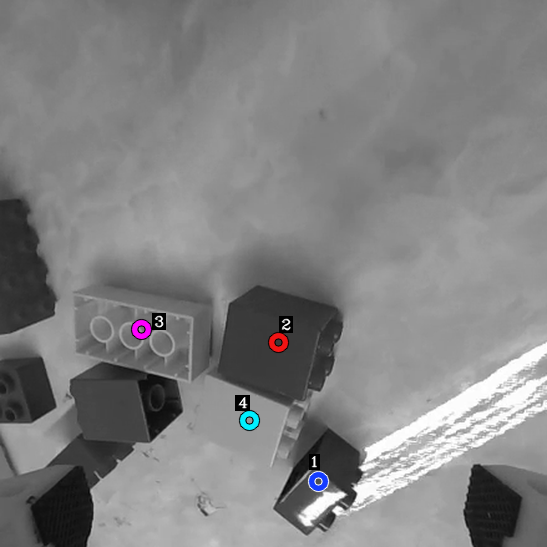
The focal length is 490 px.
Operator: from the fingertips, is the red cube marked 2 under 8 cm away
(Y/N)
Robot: N.
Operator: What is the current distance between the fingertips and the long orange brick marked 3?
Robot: Approx. 14.3 cm.
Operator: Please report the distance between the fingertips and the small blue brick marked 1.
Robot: Approx. 11.6 cm.
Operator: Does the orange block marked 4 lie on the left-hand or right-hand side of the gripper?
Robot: Left.
